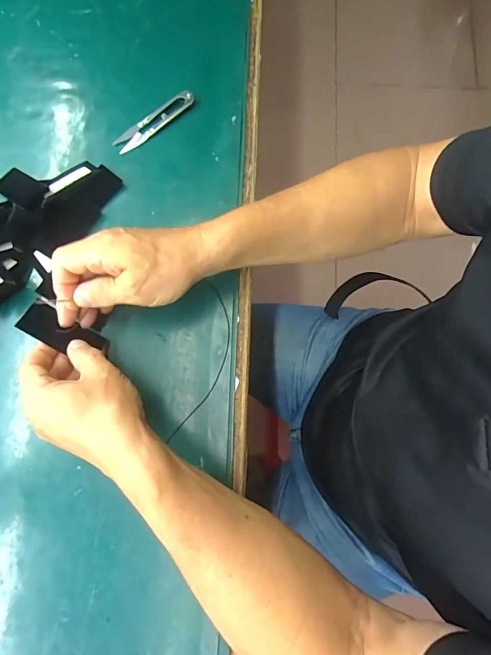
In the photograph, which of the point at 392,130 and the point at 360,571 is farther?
the point at 392,130

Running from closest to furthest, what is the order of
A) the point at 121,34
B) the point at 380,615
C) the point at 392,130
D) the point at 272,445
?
1. the point at 380,615
2. the point at 121,34
3. the point at 272,445
4. the point at 392,130

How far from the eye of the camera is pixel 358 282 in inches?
23.27

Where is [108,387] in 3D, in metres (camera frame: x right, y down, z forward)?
(-0.105, 0.046, 0.291)

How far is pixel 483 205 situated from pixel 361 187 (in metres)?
0.10

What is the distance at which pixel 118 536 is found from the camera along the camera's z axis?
346 millimetres

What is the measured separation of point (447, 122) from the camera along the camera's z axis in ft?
4.58

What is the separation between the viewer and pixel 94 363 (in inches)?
12.11

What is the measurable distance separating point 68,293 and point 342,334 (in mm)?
390

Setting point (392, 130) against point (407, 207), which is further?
point (392, 130)

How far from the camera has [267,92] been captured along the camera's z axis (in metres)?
1.62

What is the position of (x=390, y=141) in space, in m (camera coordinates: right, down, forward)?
(0.552, -0.714, 1.437)

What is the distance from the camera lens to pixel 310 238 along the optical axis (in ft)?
1.13

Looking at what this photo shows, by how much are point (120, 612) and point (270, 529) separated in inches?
6.35

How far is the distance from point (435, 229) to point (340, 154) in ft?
4.13

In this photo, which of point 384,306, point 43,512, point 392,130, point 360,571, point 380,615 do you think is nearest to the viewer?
point 380,615

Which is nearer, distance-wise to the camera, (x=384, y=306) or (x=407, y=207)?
(x=407, y=207)

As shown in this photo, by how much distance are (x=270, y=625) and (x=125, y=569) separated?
15.0 centimetres

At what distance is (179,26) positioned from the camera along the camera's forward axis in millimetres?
455

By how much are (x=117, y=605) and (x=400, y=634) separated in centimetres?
22.8

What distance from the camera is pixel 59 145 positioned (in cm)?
41.3

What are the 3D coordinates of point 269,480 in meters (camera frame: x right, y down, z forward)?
(0.042, 0.270, 0.691)

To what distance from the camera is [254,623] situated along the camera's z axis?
0.26m
